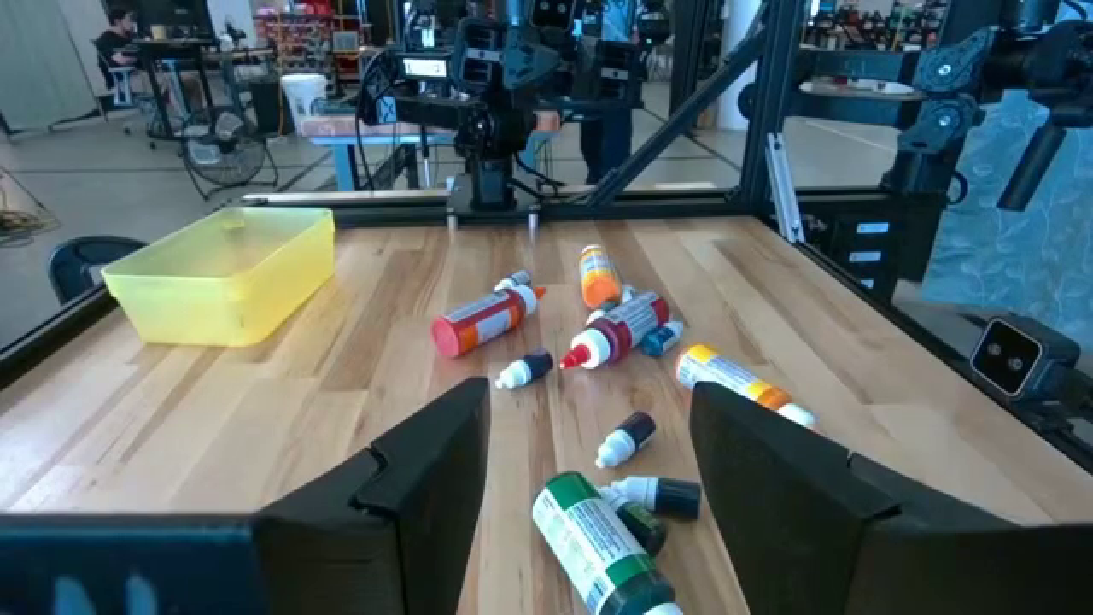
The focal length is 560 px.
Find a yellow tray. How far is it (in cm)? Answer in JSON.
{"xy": [214, 284], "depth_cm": 43.0}
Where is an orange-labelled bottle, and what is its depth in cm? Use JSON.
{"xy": [602, 284], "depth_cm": 51.4}
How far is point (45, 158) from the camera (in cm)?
470.0
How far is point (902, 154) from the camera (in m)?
0.799
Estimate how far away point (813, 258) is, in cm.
63.9
